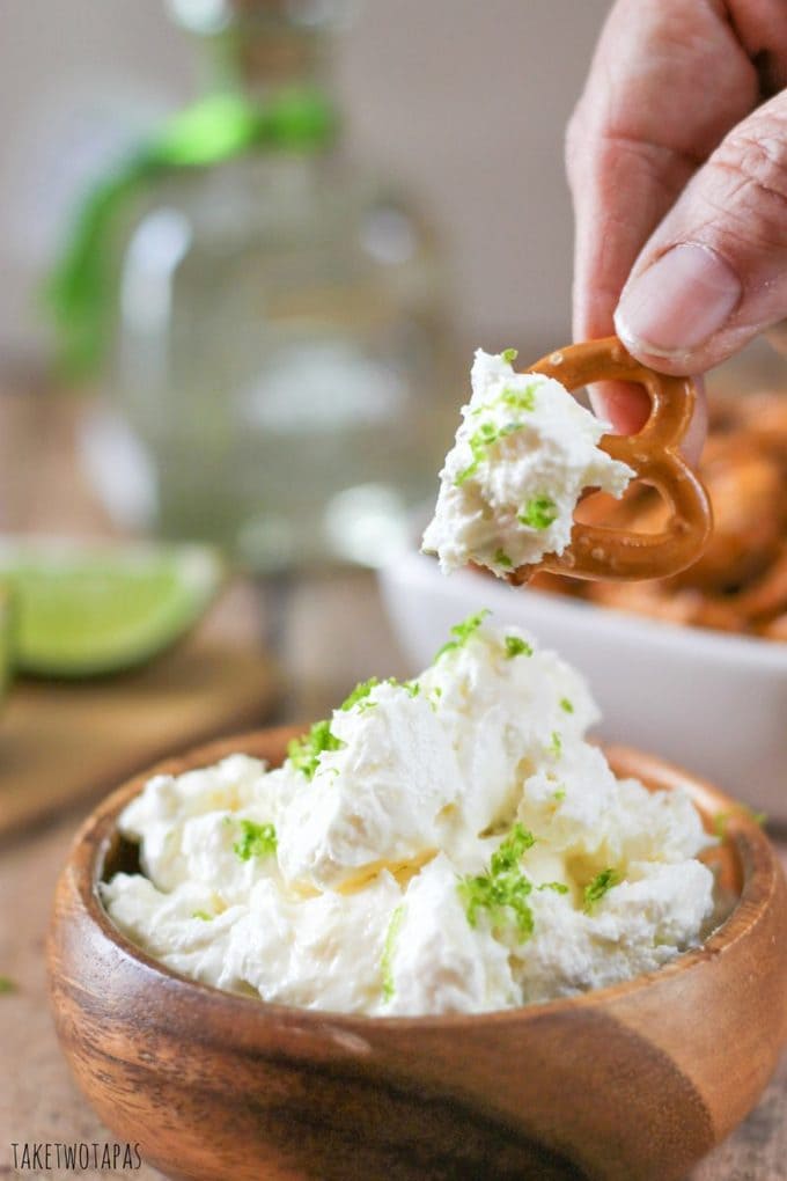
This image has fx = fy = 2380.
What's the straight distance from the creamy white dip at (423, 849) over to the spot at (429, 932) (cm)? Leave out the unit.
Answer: 2.4
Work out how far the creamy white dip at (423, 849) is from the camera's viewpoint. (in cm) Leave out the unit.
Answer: 40.9
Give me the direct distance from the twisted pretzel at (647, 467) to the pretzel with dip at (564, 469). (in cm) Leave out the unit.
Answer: 2.6
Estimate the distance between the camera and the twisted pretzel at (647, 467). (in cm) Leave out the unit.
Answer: 43.5
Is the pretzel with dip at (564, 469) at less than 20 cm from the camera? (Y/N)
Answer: N
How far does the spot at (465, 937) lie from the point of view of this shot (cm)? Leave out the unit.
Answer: 39.0
